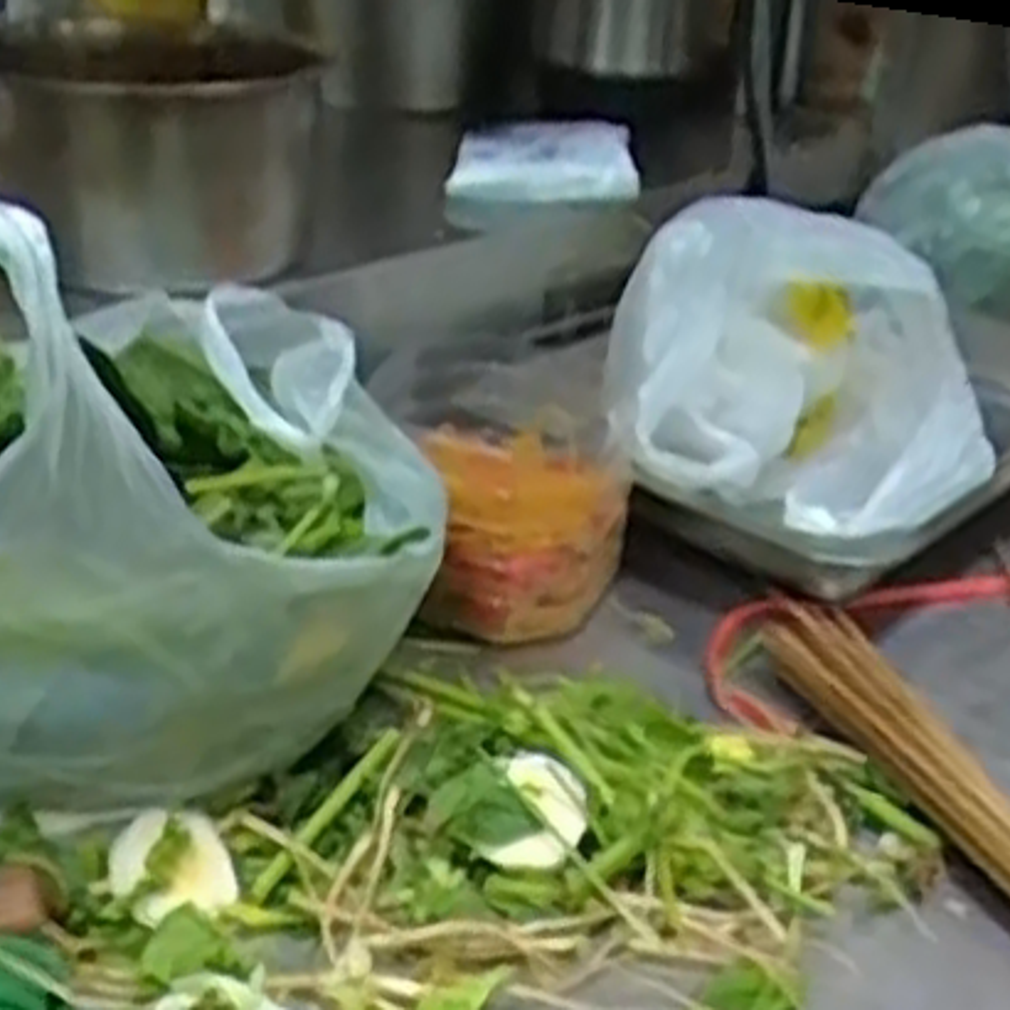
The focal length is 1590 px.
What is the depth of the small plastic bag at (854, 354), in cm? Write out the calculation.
Endpoints: (603, 396), (977, 398)
Physical span ≈ 22.1 cm
Span in pixels = √((977 - 603)² + (398 - 396)²) = 374 px
Distance = focal length · physical span / span in pixels = 1590 · 22.1 / 374 = 94.0 cm
